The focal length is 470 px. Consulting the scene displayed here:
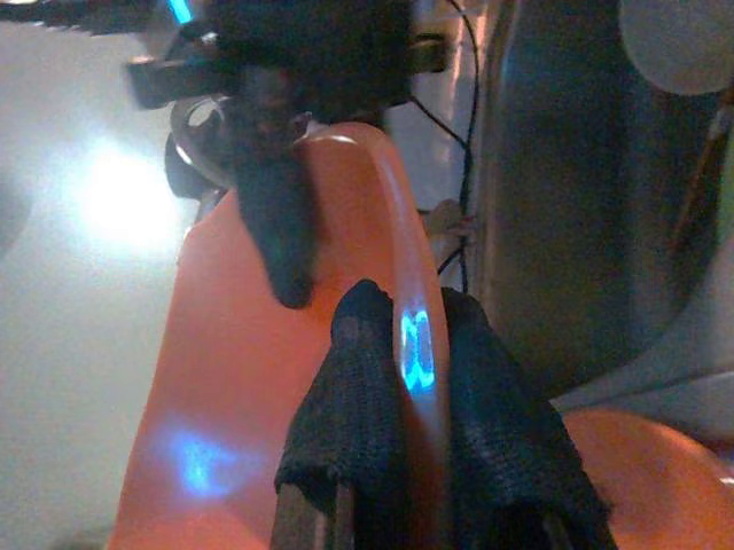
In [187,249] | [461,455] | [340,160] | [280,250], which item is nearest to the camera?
[461,455]

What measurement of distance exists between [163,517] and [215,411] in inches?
1.98

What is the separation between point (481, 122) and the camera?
626 millimetres

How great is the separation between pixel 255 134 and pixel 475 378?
0.365 feet

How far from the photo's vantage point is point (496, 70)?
22.13 inches

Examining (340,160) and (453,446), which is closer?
(453,446)

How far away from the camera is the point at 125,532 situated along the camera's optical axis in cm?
20.8

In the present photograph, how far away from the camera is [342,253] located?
0.485ft

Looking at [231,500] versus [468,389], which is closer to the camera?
[468,389]

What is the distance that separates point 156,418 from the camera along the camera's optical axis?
0.743 ft

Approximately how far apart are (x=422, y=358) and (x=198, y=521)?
7.59 inches

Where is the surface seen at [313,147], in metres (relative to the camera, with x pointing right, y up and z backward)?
(-0.016, 0.036, -0.129)

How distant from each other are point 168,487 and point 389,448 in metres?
0.202

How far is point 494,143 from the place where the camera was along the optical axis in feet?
1.789

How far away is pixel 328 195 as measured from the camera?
137 mm

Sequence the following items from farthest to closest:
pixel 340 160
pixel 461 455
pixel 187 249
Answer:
pixel 187 249 > pixel 340 160 > pixel 461 455

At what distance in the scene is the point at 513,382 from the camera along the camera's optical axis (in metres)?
0.066

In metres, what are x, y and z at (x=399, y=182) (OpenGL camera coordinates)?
(0.006, 0.019, -0.091)

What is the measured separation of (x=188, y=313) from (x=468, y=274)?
0.402m

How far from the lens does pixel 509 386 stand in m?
0.064

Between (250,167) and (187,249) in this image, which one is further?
(187,249)

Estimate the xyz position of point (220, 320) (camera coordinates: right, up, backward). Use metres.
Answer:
(-0.069, -0.019, -0.218)
